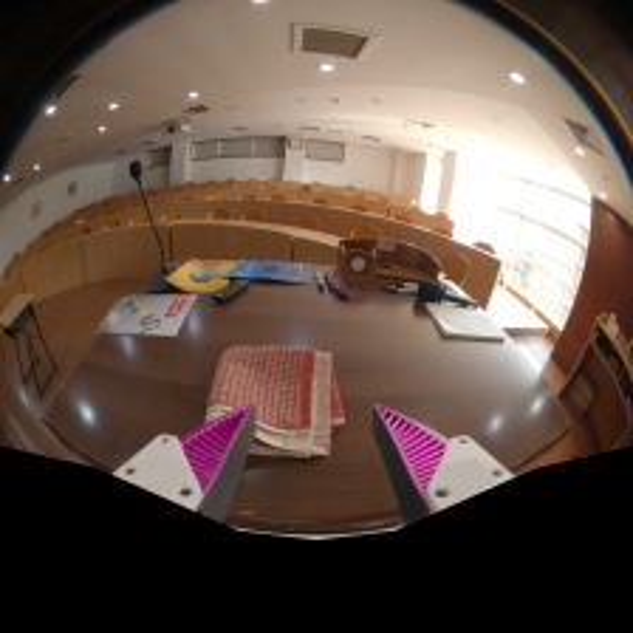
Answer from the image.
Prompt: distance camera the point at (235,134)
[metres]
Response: It's about 4.833 m away.

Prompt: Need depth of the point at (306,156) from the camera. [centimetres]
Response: Close to 586.3 cm.

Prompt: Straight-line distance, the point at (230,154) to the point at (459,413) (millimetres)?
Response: Straight line: 7640 mm.

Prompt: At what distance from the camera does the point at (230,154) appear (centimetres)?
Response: Close to 564.0 cm.

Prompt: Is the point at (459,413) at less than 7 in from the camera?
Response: no

